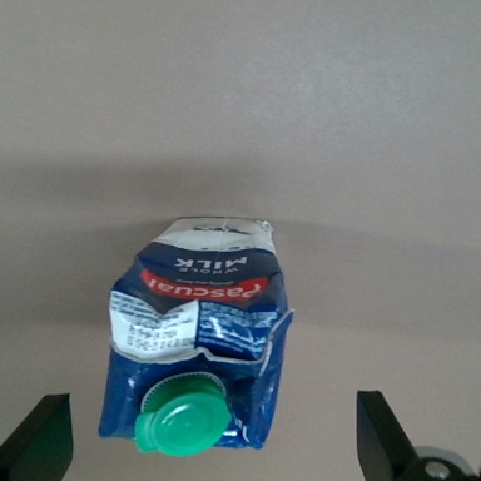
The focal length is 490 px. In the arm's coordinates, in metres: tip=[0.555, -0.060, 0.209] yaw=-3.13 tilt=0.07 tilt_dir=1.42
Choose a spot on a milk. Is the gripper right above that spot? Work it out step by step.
Milk: pixel (199, 328)
Where the gripper would land: (217, 370)
Gap right in the image: about -0.006 m
Gap up in the image: about 0.017 m
Image right, in the arm's axes = (cos(yaw), sin(yaw)) = (cos(-3.13), sin(-3.13)) = (-1.000, -0.012)
Image up, in the arm's axes = (-sin(yaw), cos(yaw)) = (0.012, -1.000)
Move = gap right * image right + gap up * image up = -0.006 * (-1.000, -0.012) + 0.017 * (0.012, -1.000) = (0.006, -0.017) m
New position = tip + move = (0.555, -0.060) + (0.006, -0.017) = (0.561, -0.077) m
Length of the move = sqrt(0.006^2 + (-0.017)^2) = 0.018 m
Lined up (within 0.02 m)? 0.018 < 0.02, so yes
